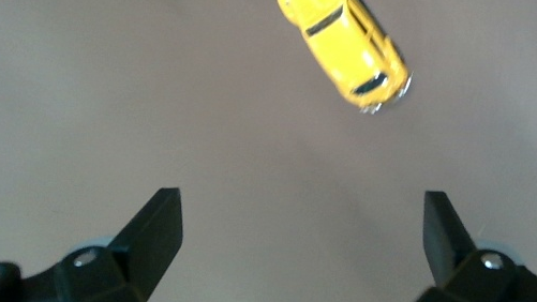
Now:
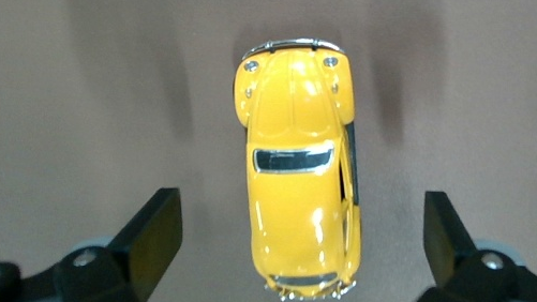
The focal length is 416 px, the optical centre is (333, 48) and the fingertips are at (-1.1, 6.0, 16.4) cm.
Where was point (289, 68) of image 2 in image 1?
out of view
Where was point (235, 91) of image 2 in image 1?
[281, 7]
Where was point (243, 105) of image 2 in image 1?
[288, 11]
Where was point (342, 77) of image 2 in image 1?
out of view
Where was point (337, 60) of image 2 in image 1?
out of view
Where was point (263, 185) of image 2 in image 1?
[316, 41]
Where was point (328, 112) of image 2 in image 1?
out of view
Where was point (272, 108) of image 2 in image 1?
[303, 5]
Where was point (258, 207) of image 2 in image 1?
[319, 53]
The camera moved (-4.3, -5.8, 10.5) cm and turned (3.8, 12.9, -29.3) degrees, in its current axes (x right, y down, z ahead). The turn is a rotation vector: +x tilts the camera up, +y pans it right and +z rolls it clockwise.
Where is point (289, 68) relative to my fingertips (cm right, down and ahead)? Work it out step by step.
Same point in image 1: out of view, so can't triangulate
Depth ≈ 15.4 cm
Right of the camera = (x − centre x) × depth / focal length = (289 − 333) × 15.4 / 416 = -1.6 cm
Down from the camera = (y − centre y) × depth / focal length = (68 − 48) × 15.4 / 416 = 0.7 cm
From the fingertips = (right, down, depth) − fingertips = (-1.6, 0.7, 15.4) − (-1.1, 6.0, 16.4) = (-0.5, -5.3, -1.0) cm
Between the fingers? no
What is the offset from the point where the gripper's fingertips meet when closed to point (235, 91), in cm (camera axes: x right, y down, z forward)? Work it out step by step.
Same point in image 1: (281, 7)
Lens distortion: small
Without the rotation = (281, 7) rotated by (-3.8, -12.9, 29.3) degrees = (208, -13)
Shift in y = -13 − 91 = -104 px
Pixels from centre = -13 − 48 = -61 px
Depth = (focal length × move down − pixels from centre × move ahead) / shift = (416 × (-5.8) − (-61) × 10.5) / (-104) = (-2412.8 − (-640.5)) / (-104) = -1772.3 / (-104) = 17.0 cm
Right of the camera = (x − centre x) × depth / focal length = (235 − 333) × 17.0 / 416 = -4.0 cm
Down from the camera = (y − centre y) × depth / focal length = (91 − 48) × 17.0 / 416 = 1.8 cm
From the fingertips = (right, down, depth) − fingertips = (-4.0, 1.8, 17.0) − (-1.1, 6.0, 16.4) = (-2.9, -4.2, 0.6) cm
Between the fingers? no
